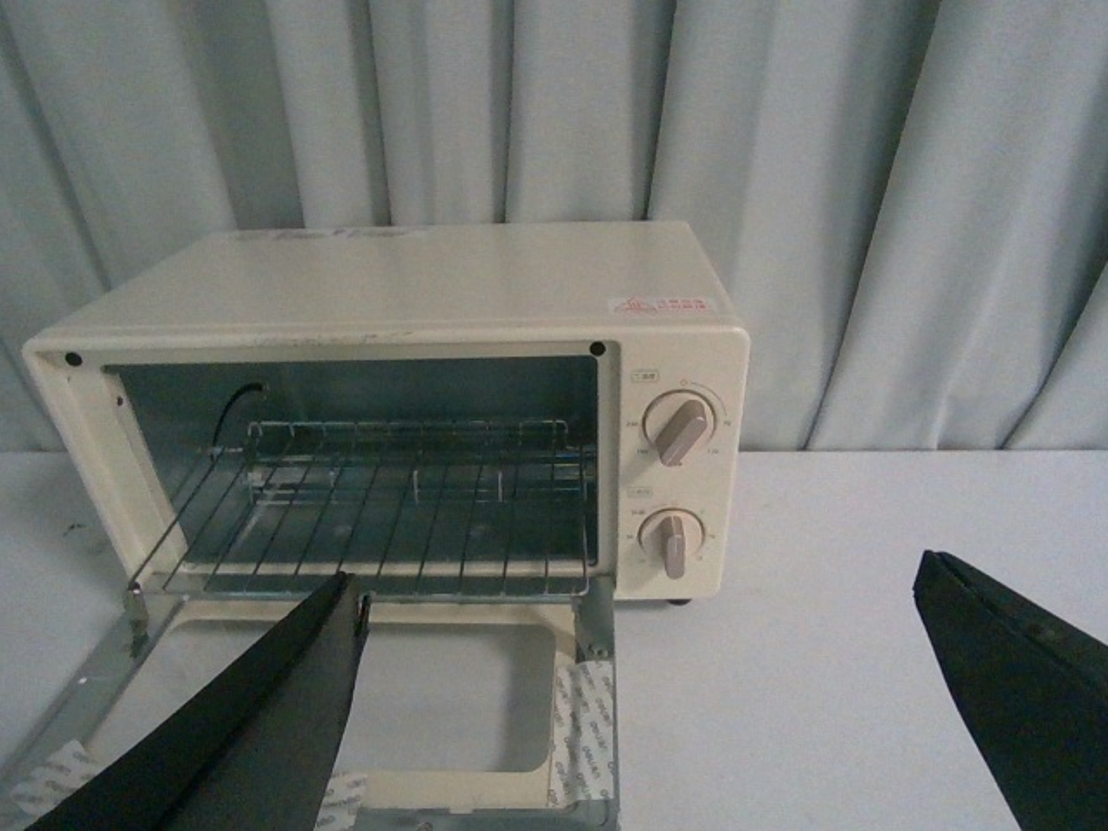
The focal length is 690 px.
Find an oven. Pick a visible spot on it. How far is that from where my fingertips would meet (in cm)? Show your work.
Where the fingertips would meet: at (609, 578), depth ≈ 10.0 cm
Oven: at (478, 419), depth ≈ 54.1 cm
Ahead = object depth − fingertip depth = 54.1 − 10.0 = 44.1 cm
Right of the fingertips ≈ -6.8 cm
Down from the fingertips ≈ -2.5 cm
Total distance = √(ahead² + right² + down²) = √(44.1² + (-6.8)² + (-2.5)²) = 44.7 cm
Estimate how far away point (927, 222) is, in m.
0.455
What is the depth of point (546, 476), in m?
0.492
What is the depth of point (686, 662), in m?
0.401
